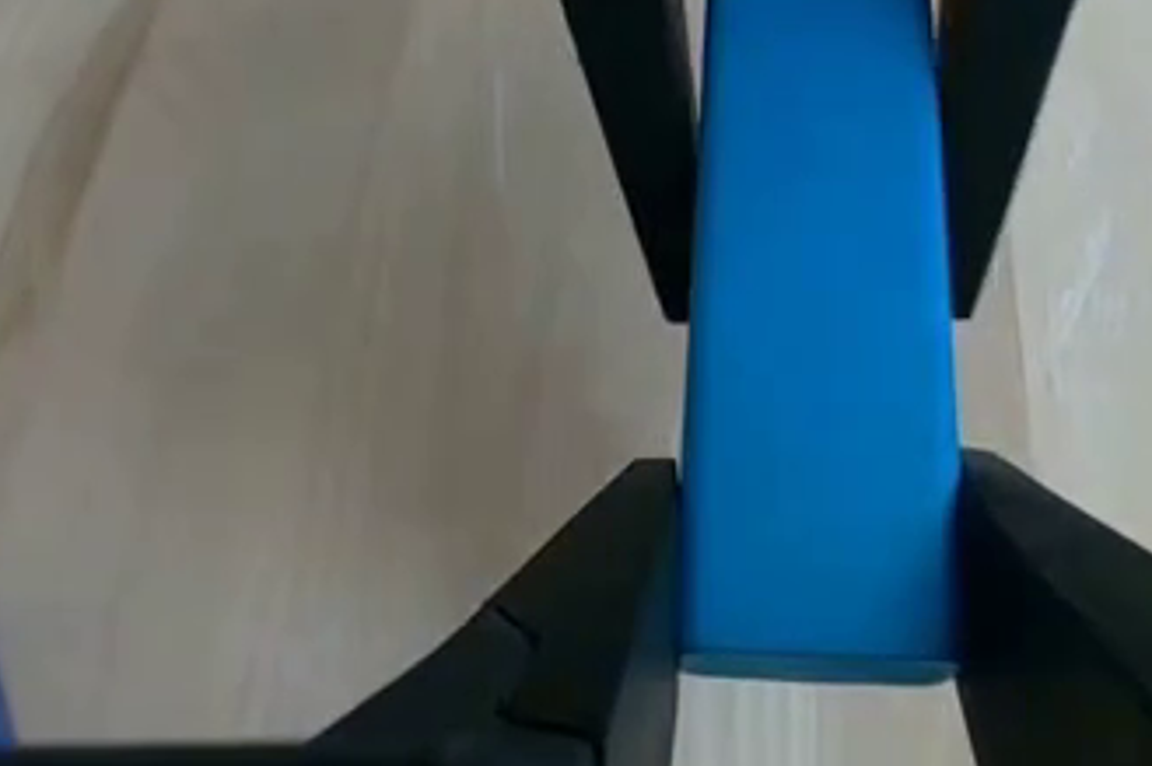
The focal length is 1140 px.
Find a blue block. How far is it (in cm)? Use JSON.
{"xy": [817, 421], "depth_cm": 10.2}
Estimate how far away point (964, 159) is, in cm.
12.3
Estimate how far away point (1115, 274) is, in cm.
26.8
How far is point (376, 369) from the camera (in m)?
0.200
